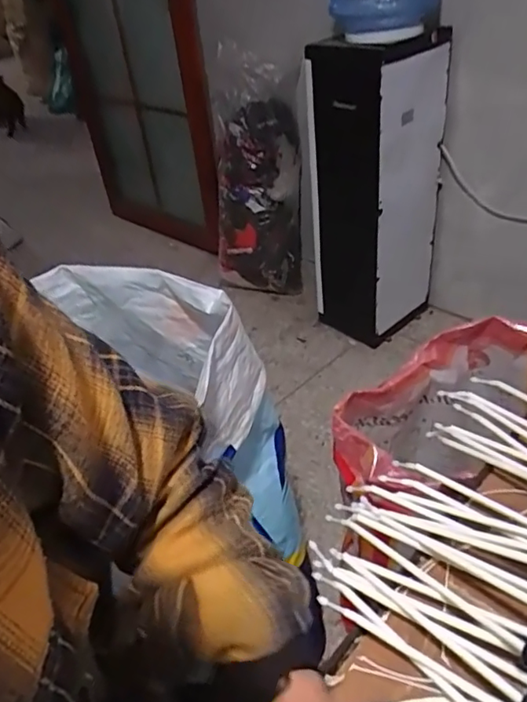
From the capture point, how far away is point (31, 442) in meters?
0.25

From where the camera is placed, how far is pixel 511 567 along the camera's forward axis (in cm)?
39.3

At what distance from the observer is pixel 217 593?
284 millimetres

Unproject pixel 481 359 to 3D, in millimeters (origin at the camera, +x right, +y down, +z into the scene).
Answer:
(313, 12, 802)

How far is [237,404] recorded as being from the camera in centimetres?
68.0

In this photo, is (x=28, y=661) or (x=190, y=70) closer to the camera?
(x=28, y=661)

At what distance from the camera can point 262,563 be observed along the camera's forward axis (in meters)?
0.30

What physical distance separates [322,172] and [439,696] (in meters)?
1.23

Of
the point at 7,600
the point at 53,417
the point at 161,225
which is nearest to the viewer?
the point at 7,600

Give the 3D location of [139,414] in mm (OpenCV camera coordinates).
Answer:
(-69, 35, 310)

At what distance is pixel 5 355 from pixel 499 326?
2.254 feet

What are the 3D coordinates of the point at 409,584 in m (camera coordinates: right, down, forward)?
(0.104, 0.167, 0.400)

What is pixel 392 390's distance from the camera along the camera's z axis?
28.58 inches

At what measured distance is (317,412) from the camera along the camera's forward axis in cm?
147.4

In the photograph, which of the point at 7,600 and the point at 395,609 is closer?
the point at 7,600

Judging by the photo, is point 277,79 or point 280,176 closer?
point 277,79

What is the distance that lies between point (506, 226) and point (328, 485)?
0.83m

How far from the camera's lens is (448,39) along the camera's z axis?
4.063ft

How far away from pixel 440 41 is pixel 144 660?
1306 millimetres

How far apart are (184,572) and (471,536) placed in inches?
8.92

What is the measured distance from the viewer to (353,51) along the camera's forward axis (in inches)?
46.51

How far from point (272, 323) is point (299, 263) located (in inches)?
8.99

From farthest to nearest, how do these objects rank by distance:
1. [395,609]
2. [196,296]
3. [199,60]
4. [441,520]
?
[199,60] > [196,296] > [441,520] > [395,609]
